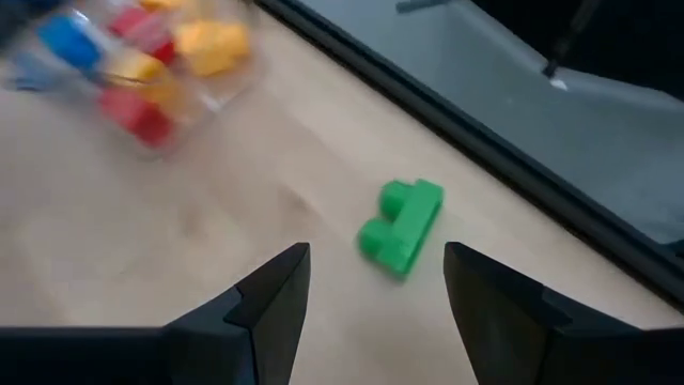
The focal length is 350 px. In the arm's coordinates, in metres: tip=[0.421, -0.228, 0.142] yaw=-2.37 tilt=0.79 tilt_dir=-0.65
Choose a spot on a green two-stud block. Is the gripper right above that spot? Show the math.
Green two-stud block: pixel (401, 226)
Spot straight below the gripper: (391, 305)
Offset right in the picture ≈ 0.009 m
Offset up in the picture ≈ 0.045 m
Picture right, in the arm's axes = (cos(yaw), sin(yaw)) = (cos(-2.37), sin(-2.37)) = (-0.717, -0.697)
Picture up, in the arm's axes = (-sin(yaw), cos(yaw)) = (0.697, -0.717)
Move = offset right × picture right + offset up × picture up = 0.009 × (-0.717, -0.697) + 0.045 × (0.697, -0.717) = (0.025, -0.039) m
Target = tip + move = (0.421, -0.228) + (0.025, -0.039) = (0.446, -0.267) m
Distance to move = √(0.025² + (-0.039)²) = 0.046 m
Lined up (within 0.02 m)? 0.046 ≥ 0.02, so no
